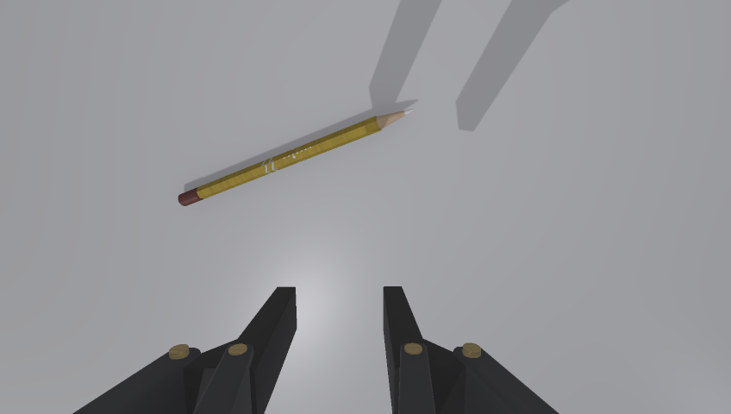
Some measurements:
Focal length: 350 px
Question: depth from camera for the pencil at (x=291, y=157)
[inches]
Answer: about 7.2 in

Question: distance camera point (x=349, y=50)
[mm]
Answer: about 165 mm

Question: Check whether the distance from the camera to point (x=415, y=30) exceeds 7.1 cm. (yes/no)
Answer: yes

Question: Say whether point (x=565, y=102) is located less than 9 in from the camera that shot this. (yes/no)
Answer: yes

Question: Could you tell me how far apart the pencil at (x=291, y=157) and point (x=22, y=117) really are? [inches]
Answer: about 6.4 in

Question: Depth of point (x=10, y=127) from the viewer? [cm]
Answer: about 20.6 cm

